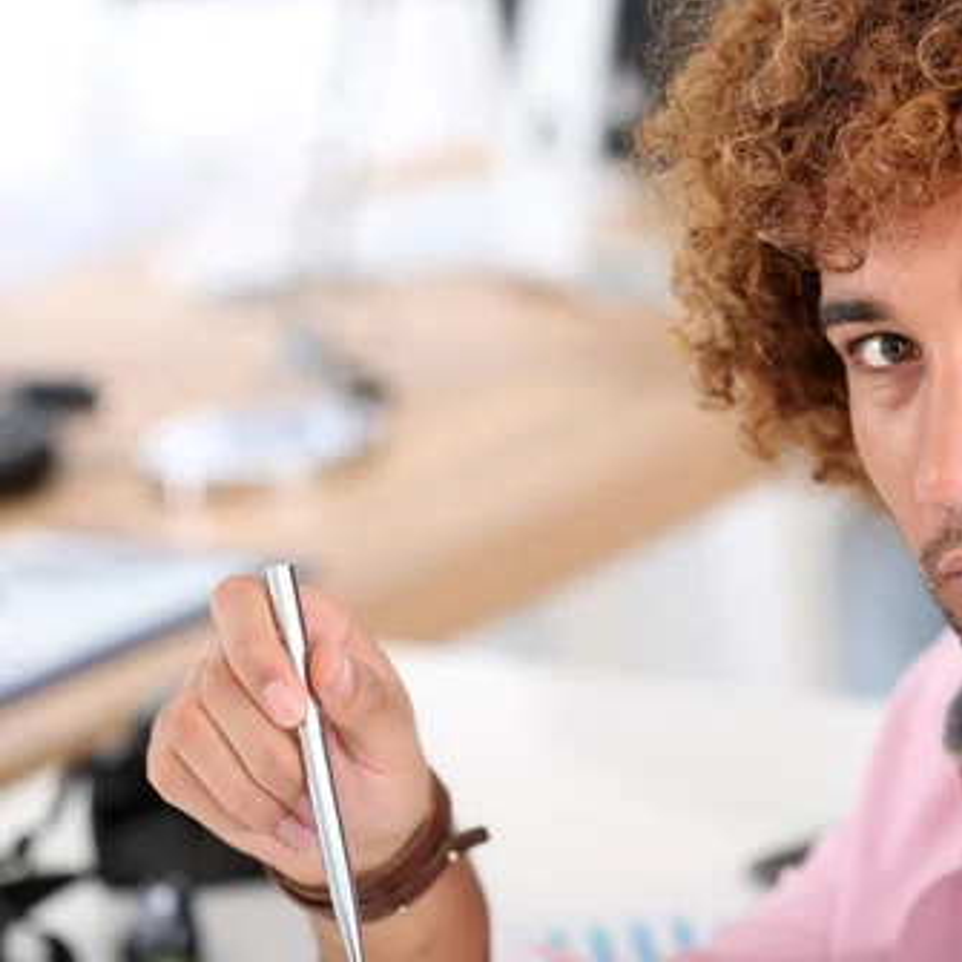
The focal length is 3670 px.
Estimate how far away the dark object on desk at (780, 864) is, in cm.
148.5
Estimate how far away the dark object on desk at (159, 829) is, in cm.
148.8
